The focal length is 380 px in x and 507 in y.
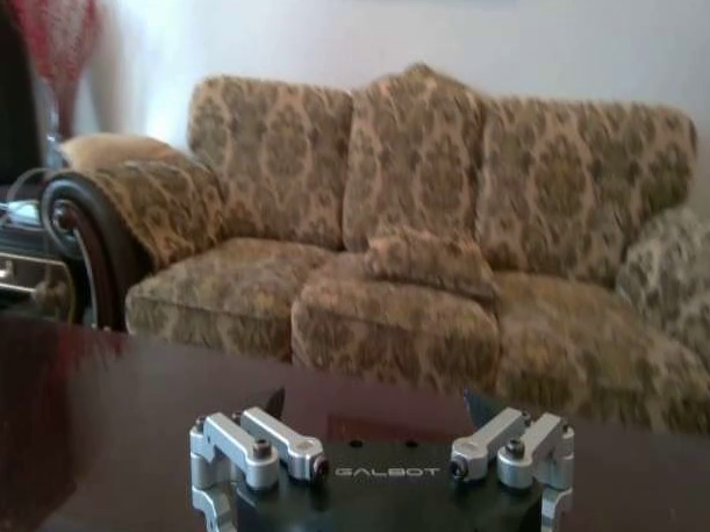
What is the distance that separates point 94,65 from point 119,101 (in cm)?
18.8

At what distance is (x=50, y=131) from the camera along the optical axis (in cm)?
192.6

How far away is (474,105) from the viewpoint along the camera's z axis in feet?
4.938

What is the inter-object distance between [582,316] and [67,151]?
205.3 centimetres

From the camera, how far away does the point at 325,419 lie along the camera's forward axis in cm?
55.4

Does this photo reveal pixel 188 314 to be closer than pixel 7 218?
Yes

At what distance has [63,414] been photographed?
1.708ft

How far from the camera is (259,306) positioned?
3.515ft

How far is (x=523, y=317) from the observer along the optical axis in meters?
1.059

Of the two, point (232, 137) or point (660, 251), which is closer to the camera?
point (660, 251)

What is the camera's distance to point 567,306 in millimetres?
1159

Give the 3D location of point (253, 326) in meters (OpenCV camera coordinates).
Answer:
(-0.284, 0.128, 1.058)

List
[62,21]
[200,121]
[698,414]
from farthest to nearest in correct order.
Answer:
[62,21]
[200,121]
[698,414]

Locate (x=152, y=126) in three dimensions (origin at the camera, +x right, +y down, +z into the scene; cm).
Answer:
(-110.8, -57.6, 206.6)

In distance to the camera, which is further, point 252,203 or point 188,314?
point 252,203

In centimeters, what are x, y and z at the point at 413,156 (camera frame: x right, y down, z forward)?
(23.3, -33.2, 152.2)

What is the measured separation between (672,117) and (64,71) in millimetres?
2696

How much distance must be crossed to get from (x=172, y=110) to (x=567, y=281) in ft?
6.536

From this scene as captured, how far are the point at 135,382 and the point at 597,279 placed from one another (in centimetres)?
149.8

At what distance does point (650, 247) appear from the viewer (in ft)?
4.231

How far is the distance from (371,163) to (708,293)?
3.629 feet

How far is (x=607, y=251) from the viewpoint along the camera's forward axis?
4.568 feet

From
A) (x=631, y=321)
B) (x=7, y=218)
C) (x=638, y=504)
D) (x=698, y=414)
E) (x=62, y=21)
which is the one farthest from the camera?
(x=62, y=21)
